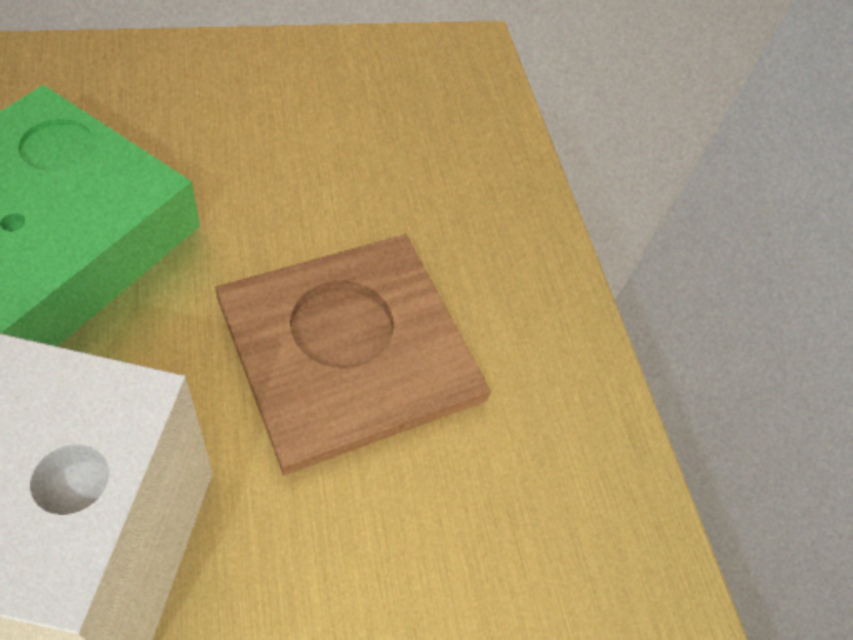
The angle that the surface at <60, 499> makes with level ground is 0°.
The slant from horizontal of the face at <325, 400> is 0°.
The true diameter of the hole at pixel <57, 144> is 0.030 m.
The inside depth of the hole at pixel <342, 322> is 0.007 m.
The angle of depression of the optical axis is 57°.
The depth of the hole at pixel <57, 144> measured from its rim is 0.003 m.
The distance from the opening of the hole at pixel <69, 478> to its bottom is 0.012 m.
